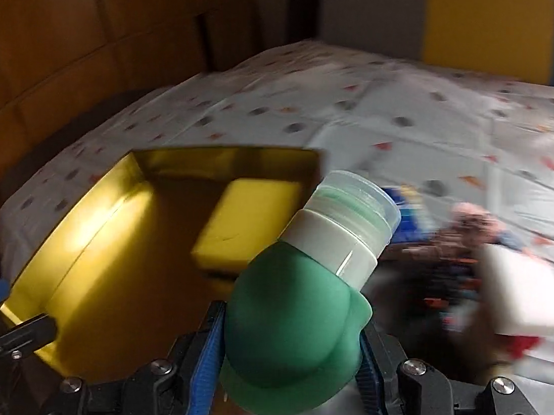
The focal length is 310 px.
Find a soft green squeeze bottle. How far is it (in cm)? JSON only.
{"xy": [297, 314], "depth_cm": 9.1}
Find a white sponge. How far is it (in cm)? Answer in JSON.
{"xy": [524, 296], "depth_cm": 13.7}
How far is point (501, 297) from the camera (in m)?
0.142
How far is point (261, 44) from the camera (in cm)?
137.3
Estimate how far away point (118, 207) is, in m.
0.375
